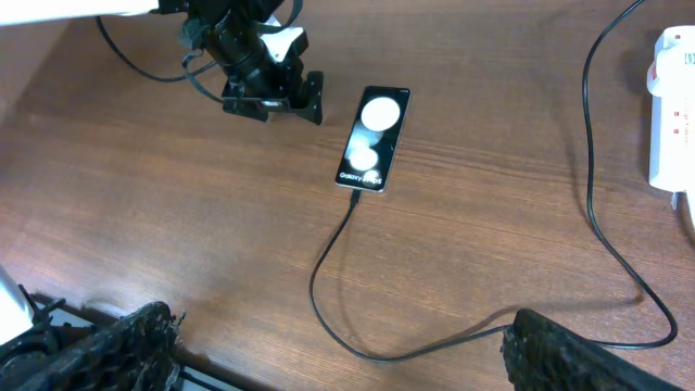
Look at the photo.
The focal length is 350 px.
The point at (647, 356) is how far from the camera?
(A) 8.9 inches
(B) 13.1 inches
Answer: B
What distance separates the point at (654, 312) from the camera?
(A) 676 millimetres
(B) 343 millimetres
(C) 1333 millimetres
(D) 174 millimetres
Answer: B
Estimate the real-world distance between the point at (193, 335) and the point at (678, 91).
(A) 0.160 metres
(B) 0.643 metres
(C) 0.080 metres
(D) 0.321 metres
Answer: B
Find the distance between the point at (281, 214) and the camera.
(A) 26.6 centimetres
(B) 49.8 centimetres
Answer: B
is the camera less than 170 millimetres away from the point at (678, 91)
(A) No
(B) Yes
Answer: A
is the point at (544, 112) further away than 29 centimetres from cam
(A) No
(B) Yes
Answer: B
